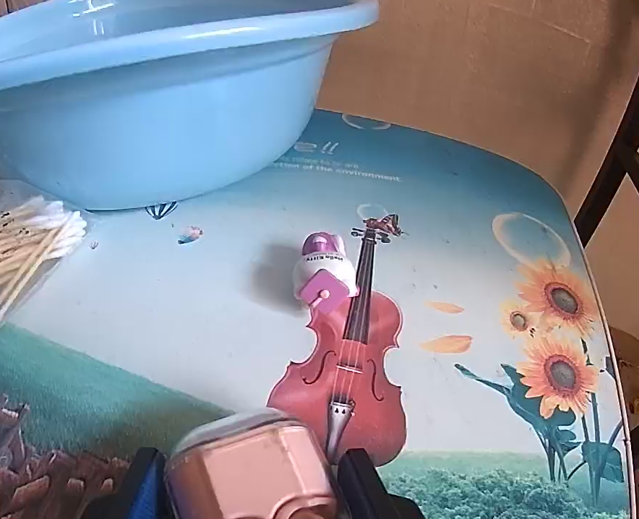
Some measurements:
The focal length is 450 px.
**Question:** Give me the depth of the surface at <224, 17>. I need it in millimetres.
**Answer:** 296 millimetres

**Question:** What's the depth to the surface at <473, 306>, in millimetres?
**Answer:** 181 millimetres

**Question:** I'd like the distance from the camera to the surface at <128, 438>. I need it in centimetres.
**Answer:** 11.9 centimetres

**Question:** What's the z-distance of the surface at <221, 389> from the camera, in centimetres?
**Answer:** 13.8 centimetres

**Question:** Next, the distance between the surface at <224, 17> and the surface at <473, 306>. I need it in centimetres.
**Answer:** 26.8 centimetres

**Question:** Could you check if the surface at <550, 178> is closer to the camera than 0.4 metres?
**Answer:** no

